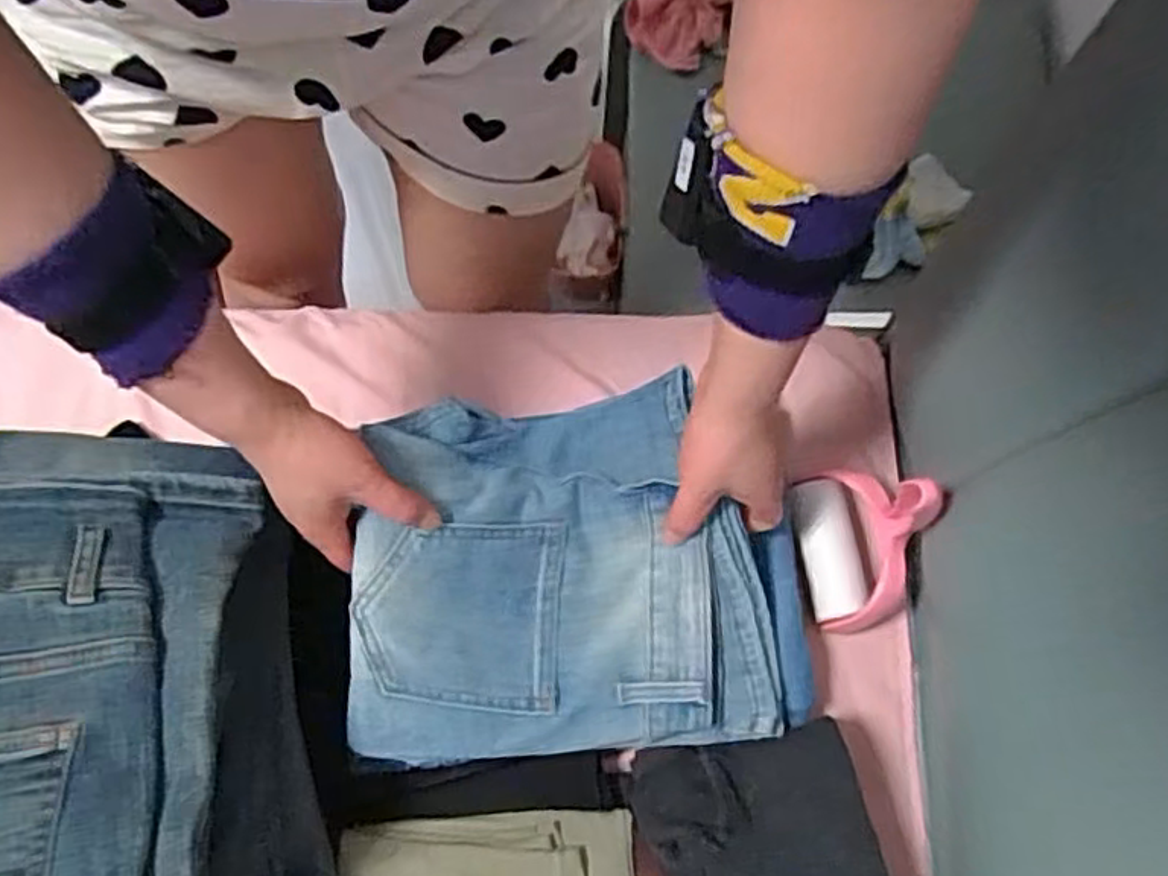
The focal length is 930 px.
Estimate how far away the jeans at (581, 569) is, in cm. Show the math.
Edge pixels: (349, 575), (797, 572)
Actual size ~ 28.6 cm
Apparent size = sqrt((797 - 349)**2 + (575 - 572)**2) = 448 px
Depth = focal length * actual size / apparent size = 930 * 28.6 / 448 = 59.4 cm
